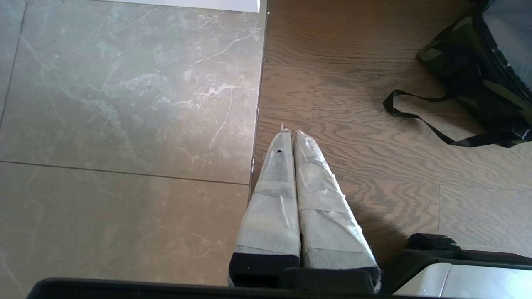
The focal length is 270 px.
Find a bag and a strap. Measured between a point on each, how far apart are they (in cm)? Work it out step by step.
Bag: pixel (475, 56), depth ≈ 50.1 cm
Strap: pixel (483, 139), depth ≈ 60.7 cm
Difference in the image plane ≈ 18.1 cm
Depth difference = 60.7 - 50.1 = 10.6 cm
Total distance = sqrt(difference in the image plane^2 + depth difference^2) = sqrt(18.1^2 + 10.6^2) = 21.0 cm
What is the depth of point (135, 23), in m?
0.66
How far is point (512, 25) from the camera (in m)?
0.48
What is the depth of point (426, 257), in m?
0.36
